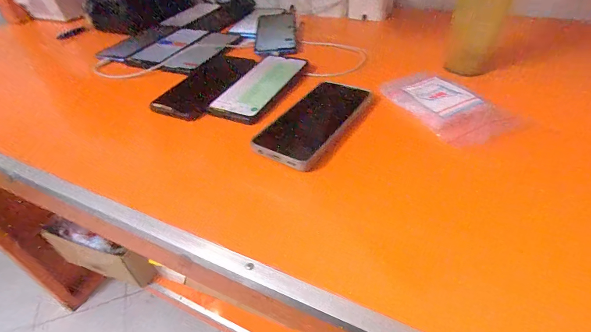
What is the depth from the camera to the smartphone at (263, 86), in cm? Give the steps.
Opposite edges: (224, 118), (297, 58)
Physical size across the view ≈ 13.3 cm
Apparent size = √((297 − 224)² + (118 − 58)²) = 94 px
Focal length ≈ 330 px
Distance from the camera = focal length × physical size ÷ apparent size = 330 × 13.3 ÷ 94 = 46.7 cm
